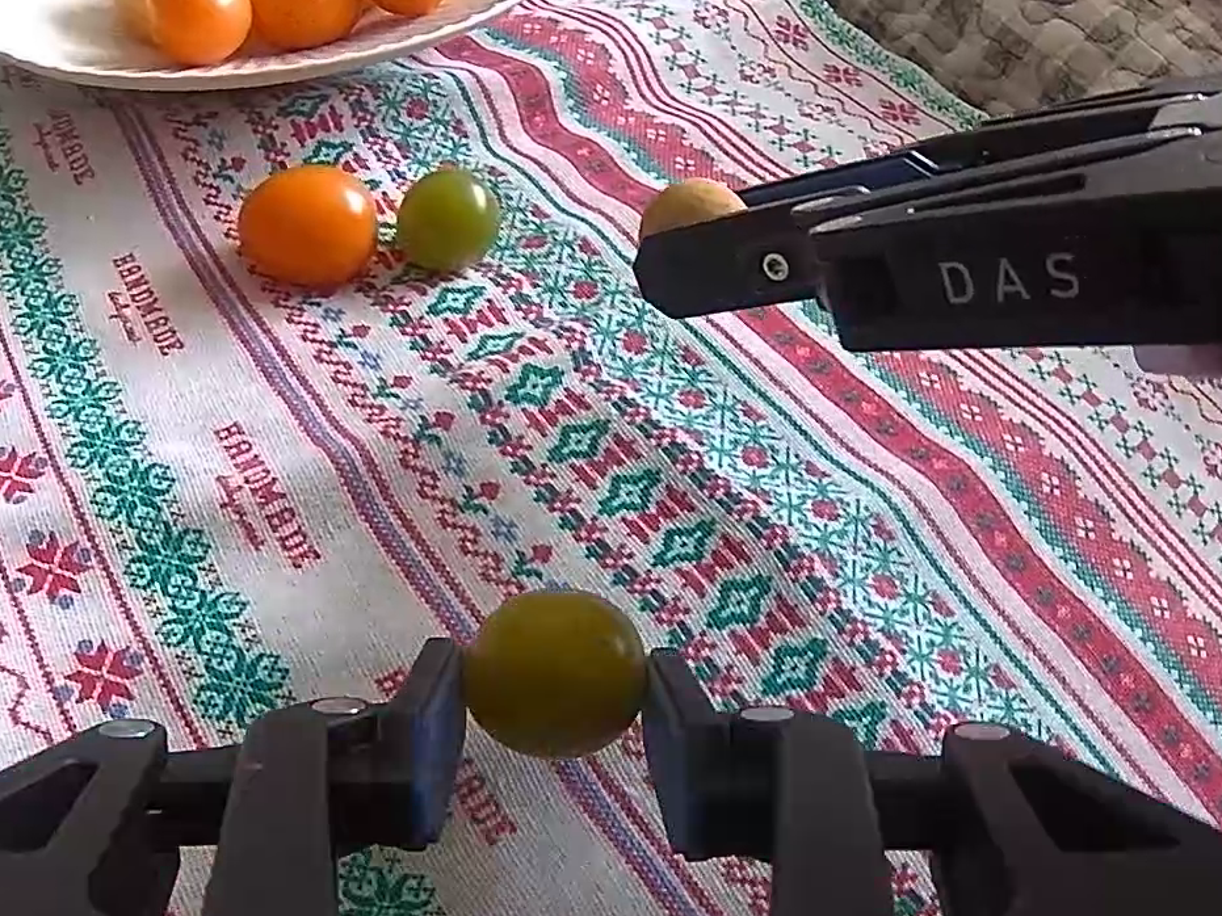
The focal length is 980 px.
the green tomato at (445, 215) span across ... 1.1 inches
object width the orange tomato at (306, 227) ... 1.4 inches
